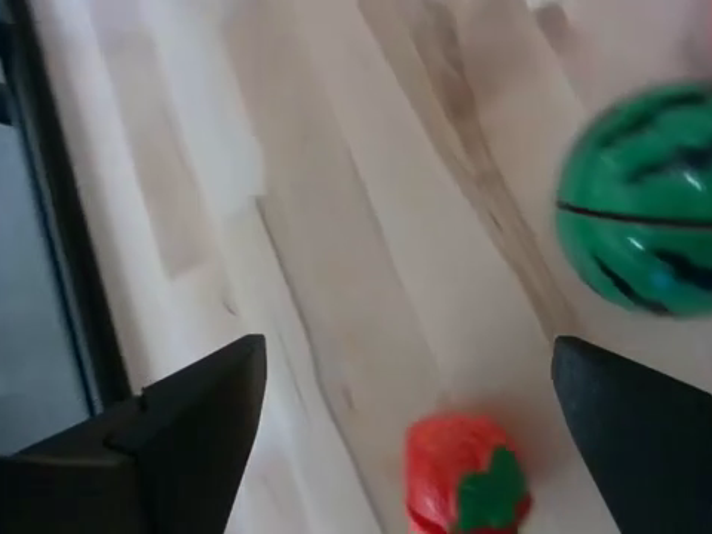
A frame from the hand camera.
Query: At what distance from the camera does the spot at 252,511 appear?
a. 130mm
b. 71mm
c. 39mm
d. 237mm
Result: d.
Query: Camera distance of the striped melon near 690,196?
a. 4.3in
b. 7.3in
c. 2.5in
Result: a.
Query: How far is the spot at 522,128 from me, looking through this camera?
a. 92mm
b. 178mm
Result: b.
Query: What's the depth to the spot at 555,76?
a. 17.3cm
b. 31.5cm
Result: a.
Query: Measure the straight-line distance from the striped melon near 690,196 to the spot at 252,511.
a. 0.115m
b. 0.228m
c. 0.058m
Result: b.
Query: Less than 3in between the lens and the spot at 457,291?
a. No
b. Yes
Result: a.
